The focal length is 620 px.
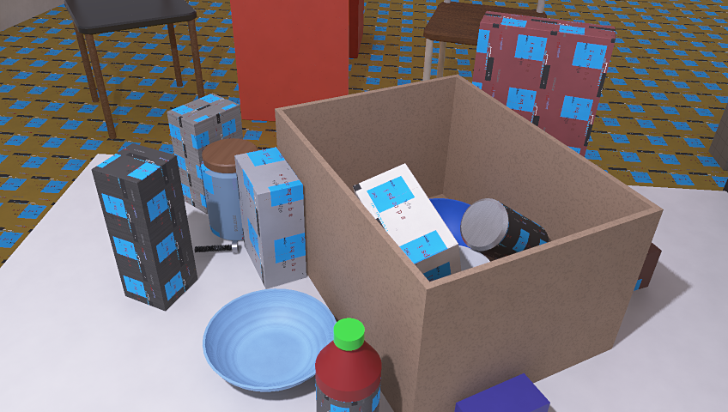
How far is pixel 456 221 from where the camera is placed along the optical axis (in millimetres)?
965

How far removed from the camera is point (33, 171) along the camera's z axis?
2.284 m

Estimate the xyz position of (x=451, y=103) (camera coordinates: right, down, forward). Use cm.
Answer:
(13.9, -16.2, 97.5)

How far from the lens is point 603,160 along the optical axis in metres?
2.455

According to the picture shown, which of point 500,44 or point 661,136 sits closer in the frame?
point 500,44

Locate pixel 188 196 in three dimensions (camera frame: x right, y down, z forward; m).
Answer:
(-0.292, -0.015, 1.026)

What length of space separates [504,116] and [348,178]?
0.834 feet

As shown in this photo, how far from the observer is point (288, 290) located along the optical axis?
0.812 meters

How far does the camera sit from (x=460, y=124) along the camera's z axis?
38.28 inches

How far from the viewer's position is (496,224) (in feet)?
2.401

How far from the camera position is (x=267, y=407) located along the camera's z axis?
27.89 inches

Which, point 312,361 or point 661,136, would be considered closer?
point 312,361

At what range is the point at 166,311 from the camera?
2.723 feet

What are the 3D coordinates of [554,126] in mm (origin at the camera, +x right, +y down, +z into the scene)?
(292, -122, 946)

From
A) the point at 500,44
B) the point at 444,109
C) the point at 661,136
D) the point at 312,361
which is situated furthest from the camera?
the point at 661,136

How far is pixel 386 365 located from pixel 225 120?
480 mm

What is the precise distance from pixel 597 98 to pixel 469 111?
18.5cm

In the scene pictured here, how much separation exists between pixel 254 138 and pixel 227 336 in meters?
1.828

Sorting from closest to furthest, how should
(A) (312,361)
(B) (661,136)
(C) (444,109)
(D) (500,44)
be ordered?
1. (A) (312,361)
2. (D) (500,44)
3. (C) (444,109)
4. (B) (661,136)

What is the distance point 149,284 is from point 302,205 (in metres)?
0.225

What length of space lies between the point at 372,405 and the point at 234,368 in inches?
8.06

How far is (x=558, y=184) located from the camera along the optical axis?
799 millimetres
